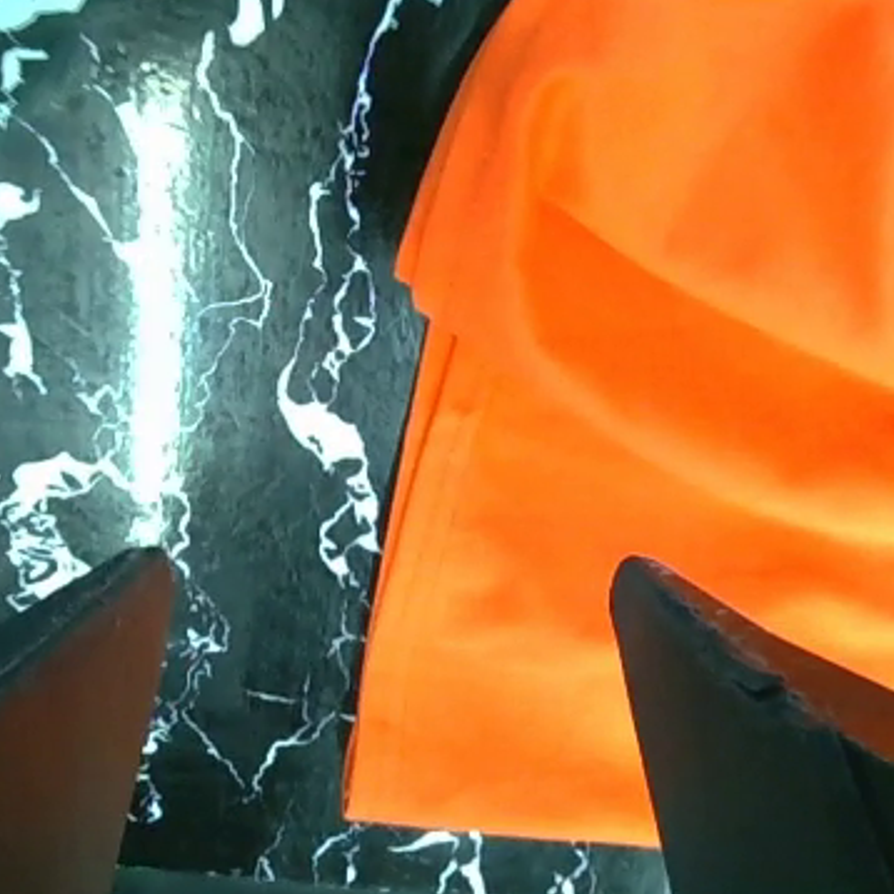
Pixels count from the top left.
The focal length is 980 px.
**How far ahead of the fingertips is the cloth at (752,340), measured along the gripper's pointing direction?**
110 mm

**Relative to the hand, does the cloth at (752,340) fall on the left or right?**
right

